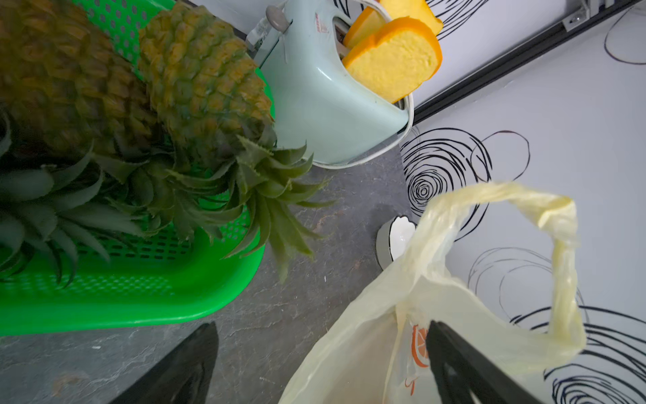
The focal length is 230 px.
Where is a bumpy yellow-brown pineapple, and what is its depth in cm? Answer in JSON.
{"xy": [196, 66], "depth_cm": 16.9}
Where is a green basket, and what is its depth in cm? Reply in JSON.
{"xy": [167, 282], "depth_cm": 20.9}
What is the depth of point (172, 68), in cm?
17.1
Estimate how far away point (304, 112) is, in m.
0.28
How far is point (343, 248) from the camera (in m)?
0.42
